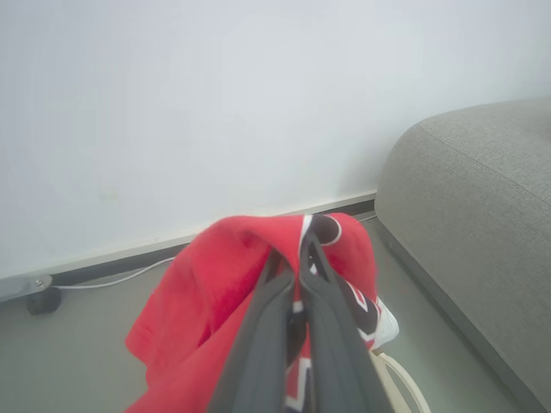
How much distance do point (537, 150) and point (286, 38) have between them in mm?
458

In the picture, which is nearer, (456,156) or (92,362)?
(456,156)

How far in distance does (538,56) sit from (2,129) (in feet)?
3.999

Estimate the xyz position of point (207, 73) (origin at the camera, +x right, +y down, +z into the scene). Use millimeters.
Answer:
(-122, -243, 532)

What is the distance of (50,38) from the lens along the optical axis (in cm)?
44.5

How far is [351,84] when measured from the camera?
2.023 feet

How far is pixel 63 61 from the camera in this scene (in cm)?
46.6

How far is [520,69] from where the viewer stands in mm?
701

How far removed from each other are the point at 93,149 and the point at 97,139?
0.077 ft

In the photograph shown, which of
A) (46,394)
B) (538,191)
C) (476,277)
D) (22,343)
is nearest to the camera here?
(538,191)

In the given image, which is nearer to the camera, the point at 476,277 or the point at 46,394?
the point at 476,277

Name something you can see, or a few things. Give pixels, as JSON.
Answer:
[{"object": "jersey", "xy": [204, 275]}]

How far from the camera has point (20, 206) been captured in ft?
1.930

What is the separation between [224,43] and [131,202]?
1.274ft

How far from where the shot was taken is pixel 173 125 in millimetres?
574

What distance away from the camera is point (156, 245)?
733mm

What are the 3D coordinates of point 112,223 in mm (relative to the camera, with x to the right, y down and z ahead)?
(-368, 39, 670)

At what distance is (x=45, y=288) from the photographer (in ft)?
2.150
